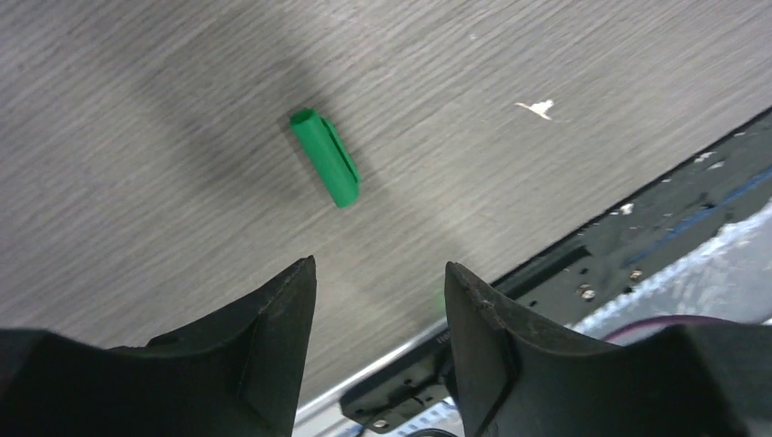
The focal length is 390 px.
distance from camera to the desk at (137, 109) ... 13 cm
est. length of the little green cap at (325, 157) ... 4 cm
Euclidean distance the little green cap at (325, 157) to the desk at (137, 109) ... 7 cm
